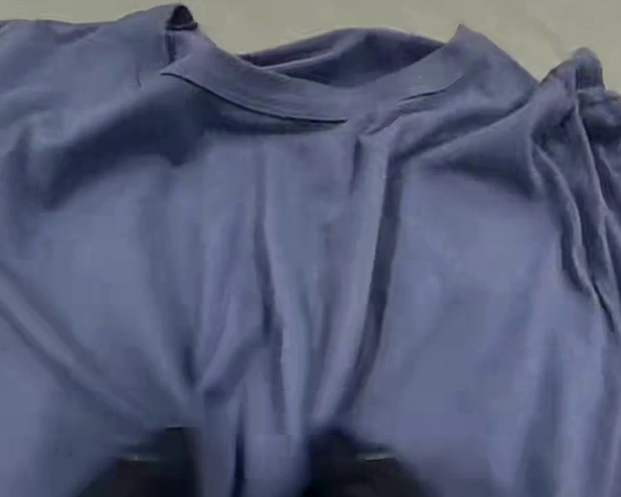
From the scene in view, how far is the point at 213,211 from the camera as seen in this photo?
0.111 meters

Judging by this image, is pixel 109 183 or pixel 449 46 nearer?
pixel 109 183

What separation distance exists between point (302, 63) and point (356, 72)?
21 millimetres

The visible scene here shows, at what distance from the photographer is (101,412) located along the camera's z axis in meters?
0.085

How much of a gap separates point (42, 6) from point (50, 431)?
333mm

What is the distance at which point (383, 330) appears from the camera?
0.103 metres

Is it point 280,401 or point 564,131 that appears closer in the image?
point 280,401

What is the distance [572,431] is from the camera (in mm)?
93

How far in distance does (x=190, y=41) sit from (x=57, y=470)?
0.484 ft

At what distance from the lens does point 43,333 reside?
0.290 feet

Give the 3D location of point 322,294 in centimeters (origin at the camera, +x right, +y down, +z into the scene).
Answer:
(0.3, 1.2, 10.4)

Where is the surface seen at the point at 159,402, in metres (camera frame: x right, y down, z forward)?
(-0.038, 0.039, 0.088)

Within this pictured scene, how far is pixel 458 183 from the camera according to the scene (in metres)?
0.121

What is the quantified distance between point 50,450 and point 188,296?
0.058 meters

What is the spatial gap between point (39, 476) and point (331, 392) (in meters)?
0.081

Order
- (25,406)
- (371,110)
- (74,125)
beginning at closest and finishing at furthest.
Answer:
(25,406), (74,125), (371,110)

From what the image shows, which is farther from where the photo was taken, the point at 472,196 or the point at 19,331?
the point at 472,196

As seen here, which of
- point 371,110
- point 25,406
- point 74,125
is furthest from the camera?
point 371,110

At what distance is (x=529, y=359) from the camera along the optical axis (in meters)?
0.102

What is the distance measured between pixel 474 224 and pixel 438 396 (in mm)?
53

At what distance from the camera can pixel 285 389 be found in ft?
0.302

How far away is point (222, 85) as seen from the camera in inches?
4.56

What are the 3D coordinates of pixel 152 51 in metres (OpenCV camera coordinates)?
(-0.058, -0.077, 0.128)
